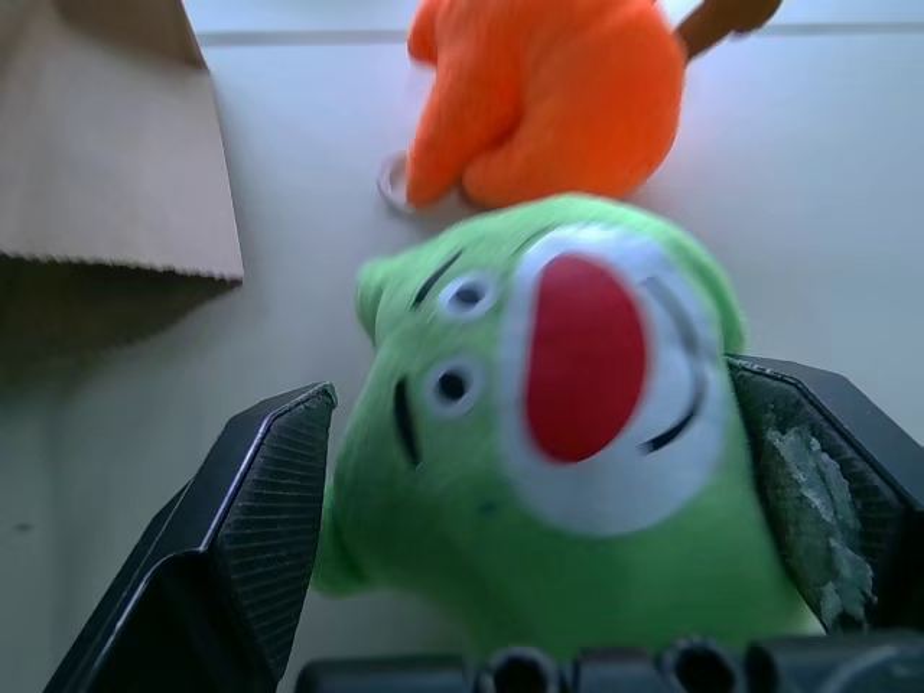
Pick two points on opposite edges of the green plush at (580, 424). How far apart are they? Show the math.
True size ≈ 6.4 cm
Endpoints: (344, 441), (737, 414)
Size in the image = √((737 - 344)² + (441 - 414)²) = 394 px
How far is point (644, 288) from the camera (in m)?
0.093
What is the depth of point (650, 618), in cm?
7.8
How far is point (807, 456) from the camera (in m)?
0.074
